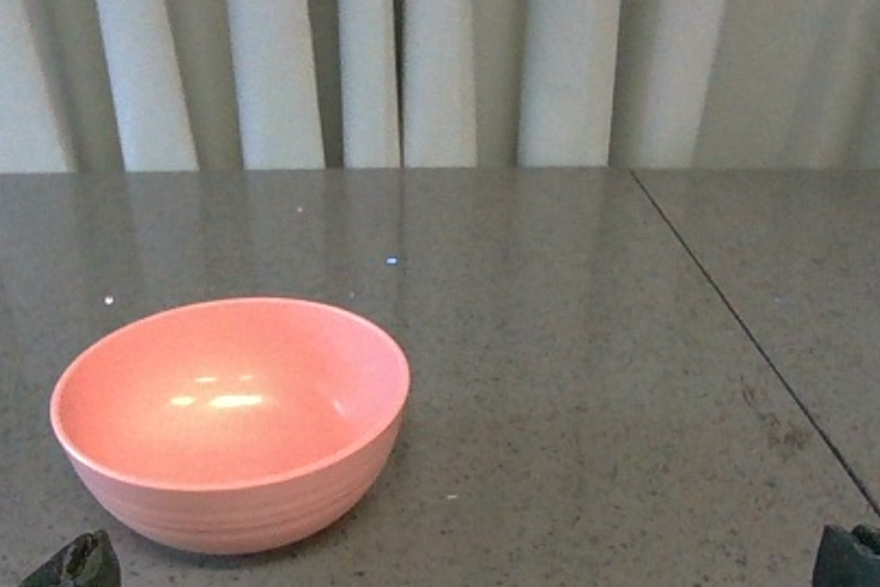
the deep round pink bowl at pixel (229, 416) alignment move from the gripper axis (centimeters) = 7 to the left, then 15 down
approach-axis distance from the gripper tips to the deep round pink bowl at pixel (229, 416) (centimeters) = 25
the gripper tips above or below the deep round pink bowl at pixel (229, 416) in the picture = below
